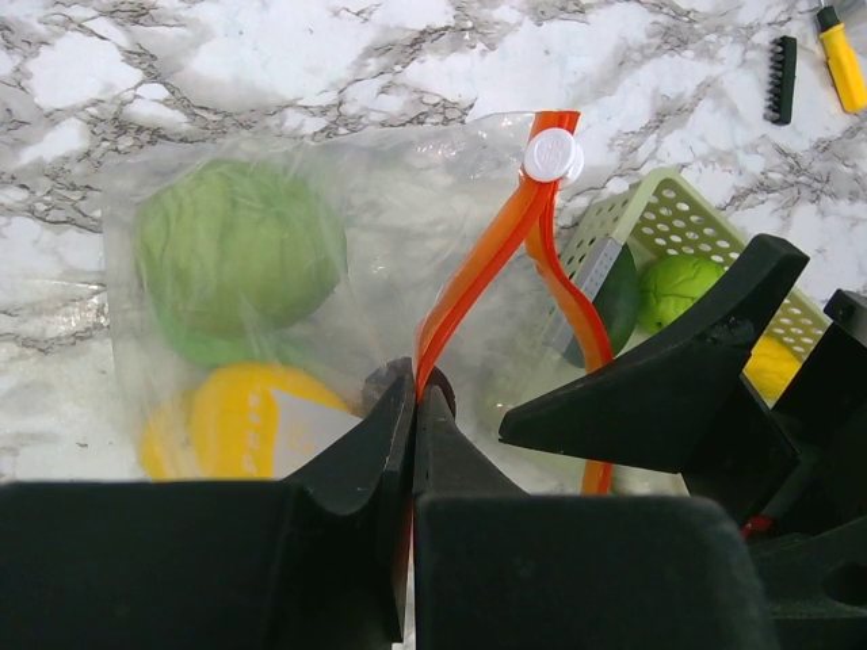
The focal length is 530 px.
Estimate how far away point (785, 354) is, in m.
0.438
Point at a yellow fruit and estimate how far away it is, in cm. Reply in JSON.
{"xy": [772, 366], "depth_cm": 43.0}
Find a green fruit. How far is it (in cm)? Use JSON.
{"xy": [239, 249], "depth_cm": 29.7}
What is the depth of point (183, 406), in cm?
31.5
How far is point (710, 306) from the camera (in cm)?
18.6
